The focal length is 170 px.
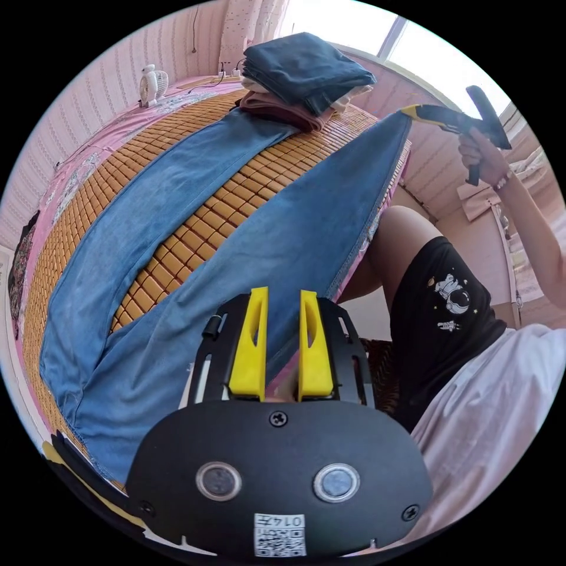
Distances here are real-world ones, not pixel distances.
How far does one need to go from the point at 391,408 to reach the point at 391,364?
128 millimetres

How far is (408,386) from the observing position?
25.2 centimetres

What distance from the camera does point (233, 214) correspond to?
31.7cm

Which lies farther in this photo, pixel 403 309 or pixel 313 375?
pixel 403 309

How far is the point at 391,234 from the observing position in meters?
0.37

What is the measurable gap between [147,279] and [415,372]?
22.68 inches

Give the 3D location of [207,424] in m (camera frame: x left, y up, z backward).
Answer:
(0.026, -0.046, -0.041)

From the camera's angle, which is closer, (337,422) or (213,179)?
(337,422)

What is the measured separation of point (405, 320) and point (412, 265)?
0.430 feet

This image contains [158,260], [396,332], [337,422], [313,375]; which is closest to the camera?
[337,422]

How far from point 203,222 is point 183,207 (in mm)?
62

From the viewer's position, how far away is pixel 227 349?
75 mm

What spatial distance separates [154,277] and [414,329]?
0.55 meters

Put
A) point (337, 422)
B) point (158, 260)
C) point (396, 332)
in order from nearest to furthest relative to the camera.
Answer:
point (337, 422)
point (158, 260)
point (396, 332)

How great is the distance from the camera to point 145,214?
28.6cm

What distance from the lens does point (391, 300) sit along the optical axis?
0.38 m

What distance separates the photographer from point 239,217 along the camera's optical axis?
31.6 centimetres

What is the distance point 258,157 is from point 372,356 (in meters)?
0.68

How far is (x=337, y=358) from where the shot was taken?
0.238 ft

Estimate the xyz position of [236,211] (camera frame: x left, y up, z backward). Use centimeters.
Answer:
(10.2, 16.1, -31.8)

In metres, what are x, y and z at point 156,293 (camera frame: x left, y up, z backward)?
(0.245, -0.009, -0.262)

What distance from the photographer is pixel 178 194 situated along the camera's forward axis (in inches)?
11.87
